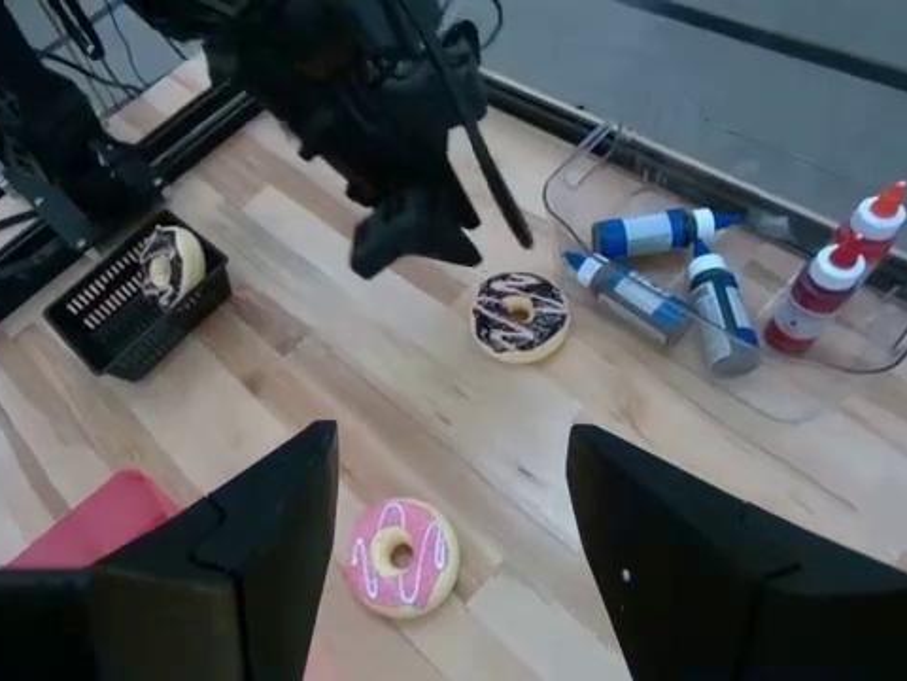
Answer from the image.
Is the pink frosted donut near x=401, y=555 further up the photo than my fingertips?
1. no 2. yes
1. no
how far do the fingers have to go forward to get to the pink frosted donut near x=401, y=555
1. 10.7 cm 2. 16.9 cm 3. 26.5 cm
3. 26.5 cm
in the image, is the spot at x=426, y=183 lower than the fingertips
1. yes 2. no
2. no
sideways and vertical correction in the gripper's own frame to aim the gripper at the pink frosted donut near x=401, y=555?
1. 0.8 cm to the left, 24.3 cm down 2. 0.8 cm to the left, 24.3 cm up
1. 0.8 cm to the left, 24.3 cm down
